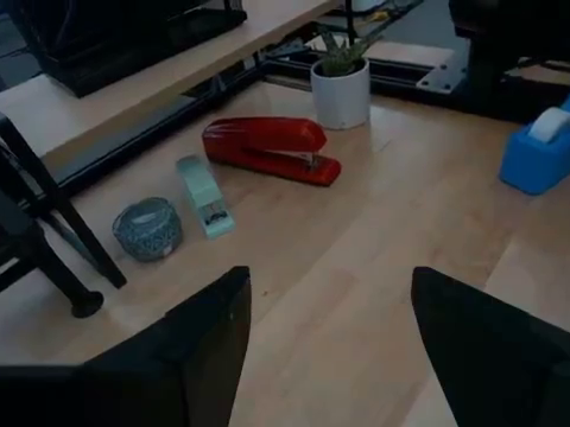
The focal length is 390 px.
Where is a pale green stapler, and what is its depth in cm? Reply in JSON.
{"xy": [206, 198], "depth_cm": 37.8}
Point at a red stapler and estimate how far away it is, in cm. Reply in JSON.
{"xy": [273, 147], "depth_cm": 43.3}
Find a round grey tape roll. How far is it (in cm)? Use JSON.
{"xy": [146, 228], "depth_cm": 36.5}
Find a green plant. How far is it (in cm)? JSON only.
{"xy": [342, 87], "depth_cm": 46.7}
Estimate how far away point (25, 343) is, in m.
0.341
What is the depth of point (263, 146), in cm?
44.0
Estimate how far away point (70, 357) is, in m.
0.321
